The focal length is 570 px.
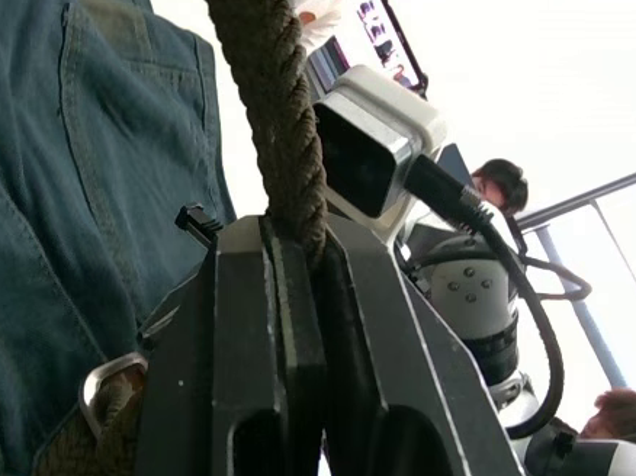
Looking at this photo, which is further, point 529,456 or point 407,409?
point 529,456

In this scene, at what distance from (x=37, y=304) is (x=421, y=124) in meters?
0.159

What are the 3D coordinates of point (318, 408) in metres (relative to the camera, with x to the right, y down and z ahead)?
(0.000, 0.019, 0.066)

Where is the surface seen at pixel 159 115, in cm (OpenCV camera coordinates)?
(-10.5, -8.1, 36.5)

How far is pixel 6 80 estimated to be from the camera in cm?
23.8

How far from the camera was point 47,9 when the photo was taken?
10.93 inches

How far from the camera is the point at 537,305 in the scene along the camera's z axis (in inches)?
9.33

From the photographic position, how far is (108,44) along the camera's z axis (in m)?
0.325

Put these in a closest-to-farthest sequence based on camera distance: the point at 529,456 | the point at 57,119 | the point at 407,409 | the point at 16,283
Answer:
the point at 407,409 → the point at 16,283 → the point at 57,119 → the point at 529,456

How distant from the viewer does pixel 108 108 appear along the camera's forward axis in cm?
32.9

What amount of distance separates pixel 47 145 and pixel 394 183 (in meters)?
0.173

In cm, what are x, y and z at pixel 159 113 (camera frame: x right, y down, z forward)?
(-10.5, -8.2, 36.5)

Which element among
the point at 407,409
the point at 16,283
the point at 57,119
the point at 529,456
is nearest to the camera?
the point at 407,409

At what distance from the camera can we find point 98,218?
0.280 meters

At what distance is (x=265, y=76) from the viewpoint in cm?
7.2

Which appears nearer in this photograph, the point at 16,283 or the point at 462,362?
the point at 462,362

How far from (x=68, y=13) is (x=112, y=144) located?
0.249 feet

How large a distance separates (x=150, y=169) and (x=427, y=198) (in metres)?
0.223

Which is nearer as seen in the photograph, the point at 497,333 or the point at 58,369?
the point at 58,369

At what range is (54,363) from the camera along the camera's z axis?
0.700 ft

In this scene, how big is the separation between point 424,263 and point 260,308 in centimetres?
23.8

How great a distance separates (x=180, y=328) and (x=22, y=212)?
0.647 feet

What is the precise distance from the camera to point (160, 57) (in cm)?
39.8
